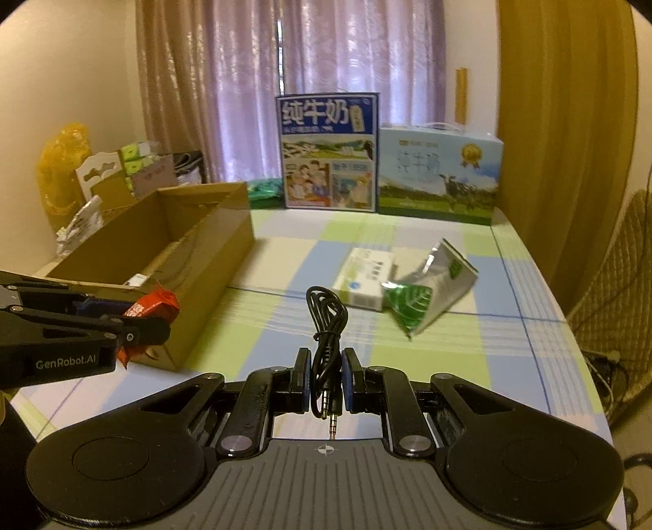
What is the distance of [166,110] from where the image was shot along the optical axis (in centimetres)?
155.1

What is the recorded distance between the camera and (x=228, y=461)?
0.051 meters

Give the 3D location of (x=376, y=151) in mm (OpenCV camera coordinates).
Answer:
(108, -279, 604)

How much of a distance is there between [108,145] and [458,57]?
2000 mm

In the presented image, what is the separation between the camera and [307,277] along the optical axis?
496 mm

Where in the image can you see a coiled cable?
(326, 321)

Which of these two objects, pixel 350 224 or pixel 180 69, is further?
pixel 180 69

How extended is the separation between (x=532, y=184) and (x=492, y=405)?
84.2 cm

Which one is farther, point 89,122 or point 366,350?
point 89,122

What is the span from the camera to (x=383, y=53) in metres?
1.166

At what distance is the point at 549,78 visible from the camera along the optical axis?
0.480 metres

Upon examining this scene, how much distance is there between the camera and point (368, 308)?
0.429 meters

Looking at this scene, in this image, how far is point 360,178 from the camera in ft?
2.130

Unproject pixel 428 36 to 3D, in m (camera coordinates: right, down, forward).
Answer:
(0.489, -1.169, 1.043)

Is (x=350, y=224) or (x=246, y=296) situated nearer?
(x=246, y=296)

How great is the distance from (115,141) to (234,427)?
218.6cm

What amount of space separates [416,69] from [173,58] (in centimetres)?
141.3

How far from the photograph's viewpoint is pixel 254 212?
72.7 cm
